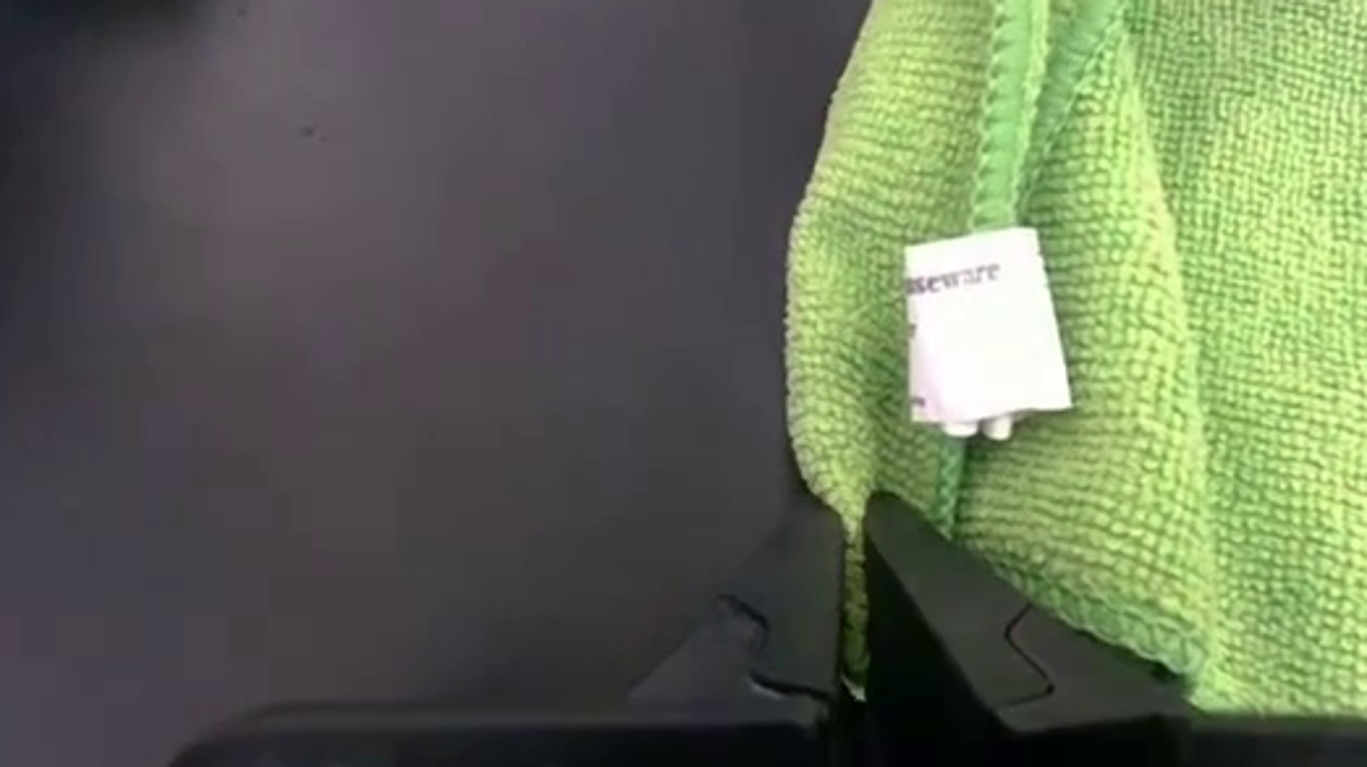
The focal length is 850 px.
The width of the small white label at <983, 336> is 0.7 in.
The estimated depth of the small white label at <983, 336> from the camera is 4.0 in.
